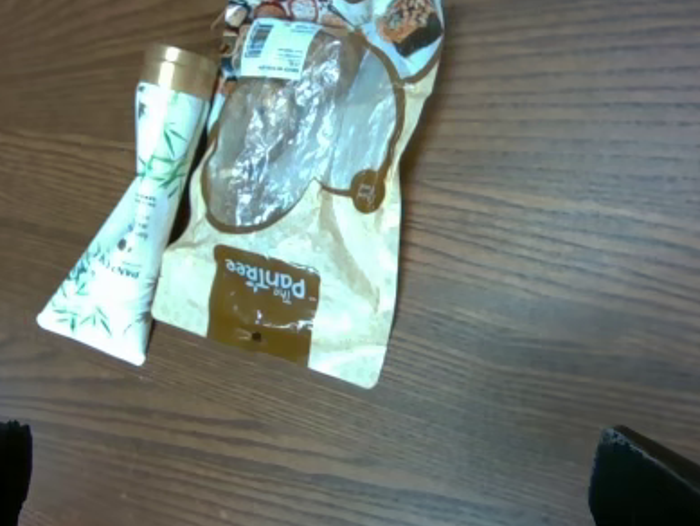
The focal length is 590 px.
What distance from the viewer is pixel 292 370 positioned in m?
0.363

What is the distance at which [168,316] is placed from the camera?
370 mm

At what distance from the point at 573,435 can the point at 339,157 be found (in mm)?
191

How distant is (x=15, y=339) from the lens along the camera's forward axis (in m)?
0.446

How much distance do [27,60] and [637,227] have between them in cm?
46.3

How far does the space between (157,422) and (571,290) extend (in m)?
0.278

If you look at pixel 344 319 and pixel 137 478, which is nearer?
pixel 344 319

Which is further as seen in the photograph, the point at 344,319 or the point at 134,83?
the point at 134,83

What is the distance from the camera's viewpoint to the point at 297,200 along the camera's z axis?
0.339 m

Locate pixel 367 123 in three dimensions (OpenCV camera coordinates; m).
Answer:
(0.010, -0.078, 0.326)

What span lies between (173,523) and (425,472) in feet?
0.585

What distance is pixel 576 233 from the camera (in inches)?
12.28

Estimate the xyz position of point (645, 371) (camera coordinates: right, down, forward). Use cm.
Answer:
(14.4, 5.3, 29.9)

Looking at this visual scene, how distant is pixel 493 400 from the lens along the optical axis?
32.2 centimetres

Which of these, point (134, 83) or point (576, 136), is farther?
point (134, 83)

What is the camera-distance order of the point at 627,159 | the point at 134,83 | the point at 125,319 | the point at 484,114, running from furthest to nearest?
the point at 134,83
the point at 125,319
the point at 484,114
the point at 627,159

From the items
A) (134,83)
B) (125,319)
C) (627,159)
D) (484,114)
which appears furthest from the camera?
(134,83)

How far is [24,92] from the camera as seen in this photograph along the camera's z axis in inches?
17.97

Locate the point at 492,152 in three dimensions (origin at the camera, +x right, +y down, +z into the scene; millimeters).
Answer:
(78, -62, 328)

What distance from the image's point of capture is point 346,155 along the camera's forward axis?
33.0 cm

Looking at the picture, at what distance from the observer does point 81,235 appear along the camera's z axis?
0.427m

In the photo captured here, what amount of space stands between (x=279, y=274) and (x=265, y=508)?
148mm

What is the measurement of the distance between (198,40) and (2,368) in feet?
0.985
